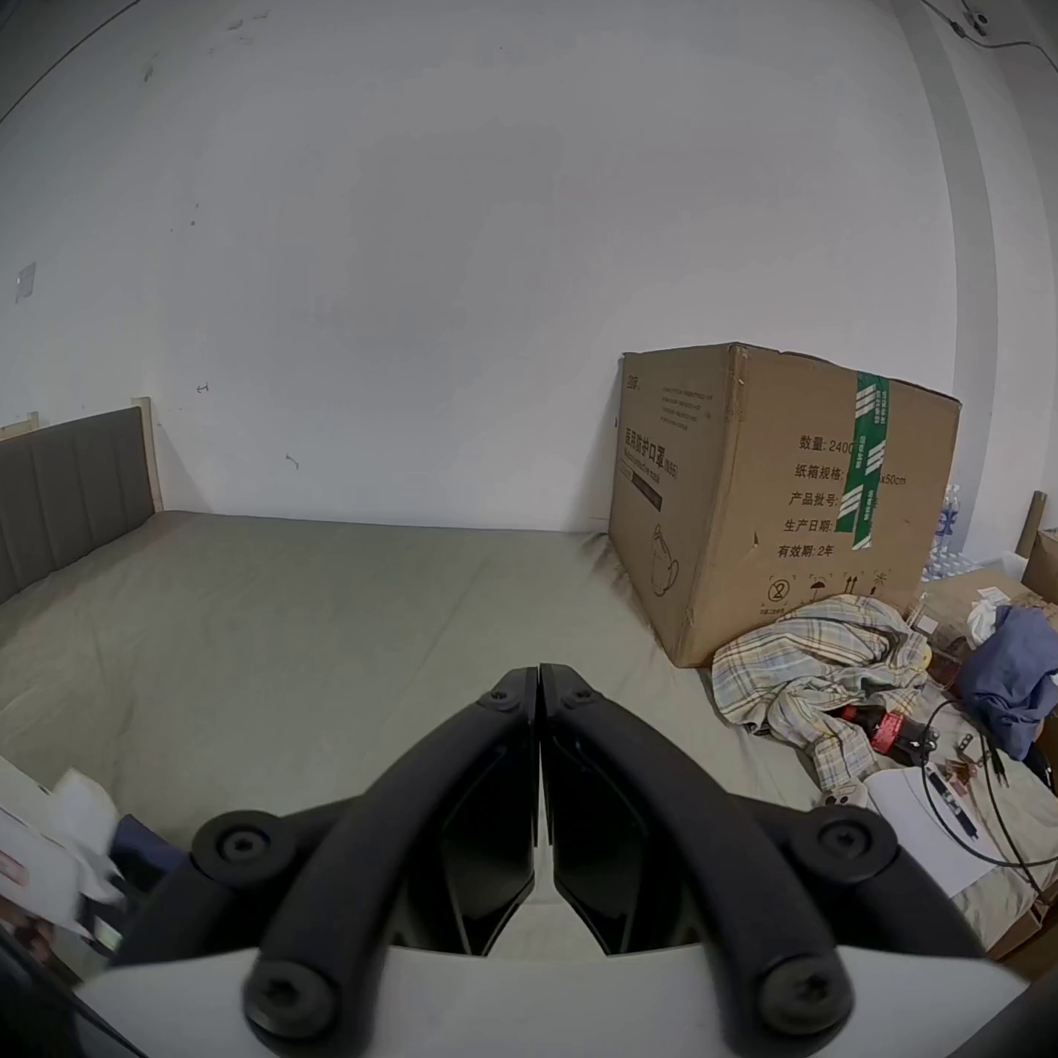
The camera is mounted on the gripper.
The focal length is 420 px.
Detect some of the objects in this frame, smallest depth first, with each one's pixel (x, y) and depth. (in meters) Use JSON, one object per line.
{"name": "plaid shirt", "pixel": [784, 677], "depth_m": 0.496}
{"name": "large cardboard box", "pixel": [753, 486], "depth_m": 0.539}

